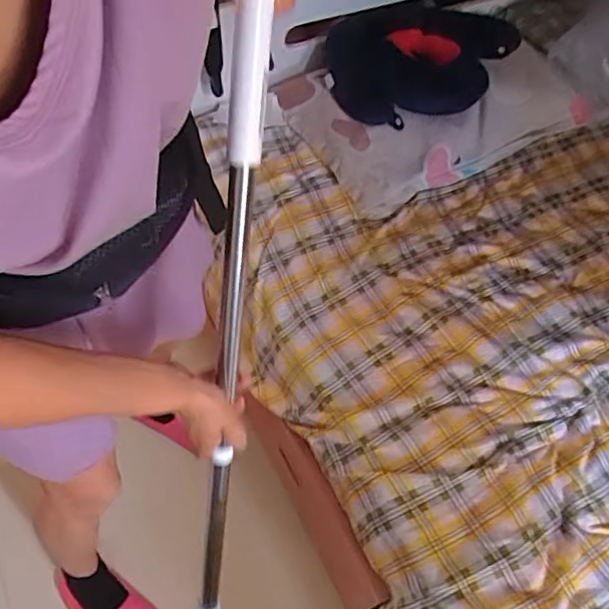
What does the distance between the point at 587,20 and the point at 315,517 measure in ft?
3.698

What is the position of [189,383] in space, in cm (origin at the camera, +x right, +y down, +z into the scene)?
(-10.4, 7.2, 53.4)

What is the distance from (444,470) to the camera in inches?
33.78

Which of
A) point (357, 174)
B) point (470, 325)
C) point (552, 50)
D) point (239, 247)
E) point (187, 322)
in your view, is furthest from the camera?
point (552, 50)

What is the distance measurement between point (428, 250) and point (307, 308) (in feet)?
0.842

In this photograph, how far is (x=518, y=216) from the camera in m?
1.139

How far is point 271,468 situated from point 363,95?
29.50 inches

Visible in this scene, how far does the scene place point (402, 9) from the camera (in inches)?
49.46

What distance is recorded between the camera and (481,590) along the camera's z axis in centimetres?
78.4

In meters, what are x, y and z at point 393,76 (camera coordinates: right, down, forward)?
(0.174, -0.443, 1.164)

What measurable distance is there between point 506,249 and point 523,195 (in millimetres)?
155

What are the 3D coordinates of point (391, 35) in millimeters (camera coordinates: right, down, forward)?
(173, -532, 1184)

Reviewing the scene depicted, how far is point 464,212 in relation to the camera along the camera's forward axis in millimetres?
1122

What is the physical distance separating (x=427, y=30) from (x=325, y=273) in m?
0.582

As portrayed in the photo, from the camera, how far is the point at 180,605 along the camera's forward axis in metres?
1.049

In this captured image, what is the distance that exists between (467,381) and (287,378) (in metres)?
0.285

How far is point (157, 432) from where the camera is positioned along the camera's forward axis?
3.765 ft

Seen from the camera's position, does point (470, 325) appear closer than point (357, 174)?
Yes

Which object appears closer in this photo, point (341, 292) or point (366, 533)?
point (366, 533)

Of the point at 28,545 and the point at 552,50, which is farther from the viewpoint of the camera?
the point at 552,50

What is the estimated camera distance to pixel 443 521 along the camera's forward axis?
832 mm

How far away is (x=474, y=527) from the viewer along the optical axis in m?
0.822

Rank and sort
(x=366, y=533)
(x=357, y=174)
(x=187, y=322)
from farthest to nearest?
(x=357, y=174), (x=366, y=533), (x=187, y=322)
